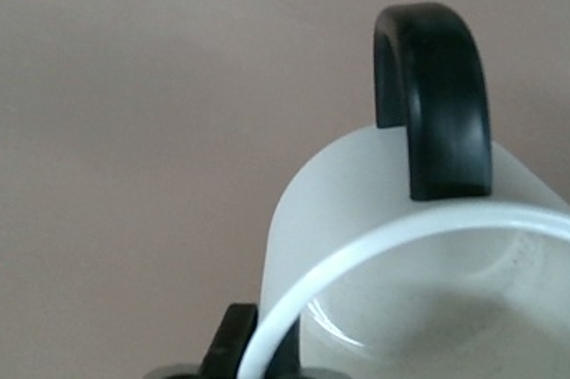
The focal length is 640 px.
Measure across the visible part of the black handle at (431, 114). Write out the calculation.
True size ≈ 4.0 cm
Edges: (424, 4), (438, 200)
Size in the image = sqrt((438 - 424)^2 + (200 - 4)^2) = 196 px
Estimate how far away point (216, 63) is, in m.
0.477
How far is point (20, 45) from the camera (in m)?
0.497
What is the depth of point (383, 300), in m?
0.199
